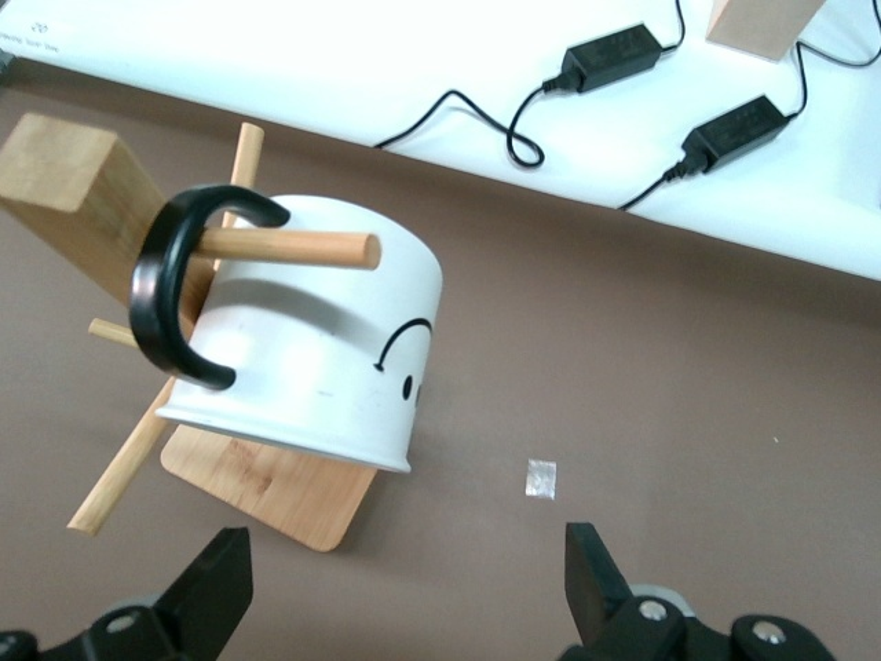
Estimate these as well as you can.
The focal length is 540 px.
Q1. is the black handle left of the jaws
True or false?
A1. True

